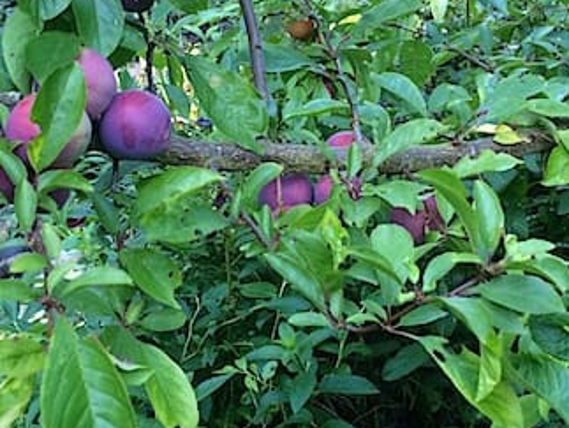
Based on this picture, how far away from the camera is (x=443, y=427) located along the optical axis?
1.27 m

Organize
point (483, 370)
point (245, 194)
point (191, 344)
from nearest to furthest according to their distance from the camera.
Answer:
1. point (483, 370)
2. point (245, 194)
3. point (191, 344)

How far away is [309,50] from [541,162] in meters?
0.33

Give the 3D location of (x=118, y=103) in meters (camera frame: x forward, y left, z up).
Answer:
(0.64, 0.13, 0.09)

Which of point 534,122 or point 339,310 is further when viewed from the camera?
point 534,122

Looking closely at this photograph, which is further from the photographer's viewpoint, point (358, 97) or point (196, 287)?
point (196, 287)

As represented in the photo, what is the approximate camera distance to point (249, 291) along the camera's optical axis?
3.46 ft

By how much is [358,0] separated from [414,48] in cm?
44

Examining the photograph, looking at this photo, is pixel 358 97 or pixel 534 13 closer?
pixel 358 97

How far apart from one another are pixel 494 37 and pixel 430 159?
66 centimetres

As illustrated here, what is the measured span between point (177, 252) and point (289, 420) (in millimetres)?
372

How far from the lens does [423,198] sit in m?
0.78

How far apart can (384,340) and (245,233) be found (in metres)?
0.30

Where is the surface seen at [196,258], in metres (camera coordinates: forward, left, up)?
(1.32, 0.14, -0.07)

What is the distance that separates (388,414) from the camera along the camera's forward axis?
1319 mm

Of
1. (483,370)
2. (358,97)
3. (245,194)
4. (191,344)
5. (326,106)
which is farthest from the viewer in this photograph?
(191,344)

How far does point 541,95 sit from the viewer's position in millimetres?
991

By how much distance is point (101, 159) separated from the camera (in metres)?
1.36

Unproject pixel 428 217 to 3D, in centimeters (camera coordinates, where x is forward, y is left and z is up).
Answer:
(79, -14, 0)

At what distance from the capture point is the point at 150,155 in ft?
2.13

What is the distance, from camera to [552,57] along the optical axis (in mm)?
1256

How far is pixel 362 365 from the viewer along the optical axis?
128 centimetres

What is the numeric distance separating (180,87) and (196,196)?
0.16 meters
